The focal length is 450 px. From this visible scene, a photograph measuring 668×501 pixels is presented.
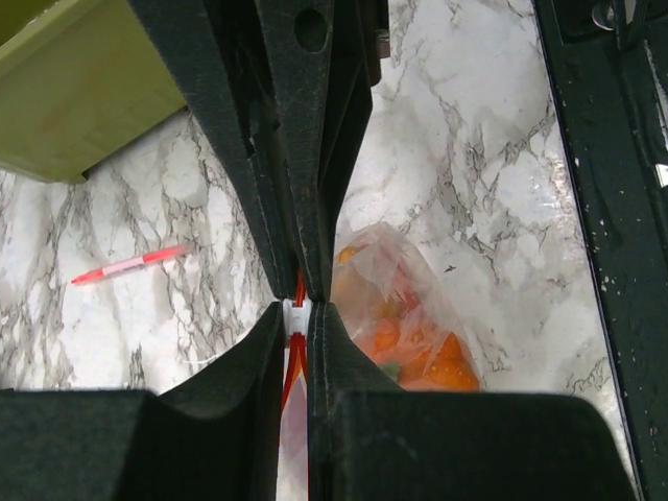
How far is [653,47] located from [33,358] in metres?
0.604

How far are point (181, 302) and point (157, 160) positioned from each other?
0.152 m

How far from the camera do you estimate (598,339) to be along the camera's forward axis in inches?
11.81

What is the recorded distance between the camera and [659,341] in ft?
0.950

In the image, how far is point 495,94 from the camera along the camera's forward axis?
36.2 cm

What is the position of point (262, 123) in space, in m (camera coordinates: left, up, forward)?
(0.020, 0.035, 0.127)

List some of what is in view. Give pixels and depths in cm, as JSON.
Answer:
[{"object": "black base rail", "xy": [648, 240], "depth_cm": 30.5}, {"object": "small white slider", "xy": [295, 316], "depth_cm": 13.9}, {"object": "red-orange zipper", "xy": [294, 365], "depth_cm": 13.4}]

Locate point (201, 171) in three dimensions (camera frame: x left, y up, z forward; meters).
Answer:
(0.128, 0.076, 0.434)

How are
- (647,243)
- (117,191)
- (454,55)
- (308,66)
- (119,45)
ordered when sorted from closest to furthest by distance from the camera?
(308,66), (647,243), (119,45), (454,55), (117,191)

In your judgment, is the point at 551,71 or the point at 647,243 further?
the point at 551,71

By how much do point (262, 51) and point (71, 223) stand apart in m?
0.438

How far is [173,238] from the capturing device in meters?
0.426

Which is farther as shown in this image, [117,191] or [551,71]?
[117,191]

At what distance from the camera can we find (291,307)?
14.0 cm

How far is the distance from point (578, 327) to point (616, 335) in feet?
0.073

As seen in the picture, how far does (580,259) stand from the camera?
315 millimetres

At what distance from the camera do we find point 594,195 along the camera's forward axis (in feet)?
1.057

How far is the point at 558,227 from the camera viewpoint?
32.4 cm
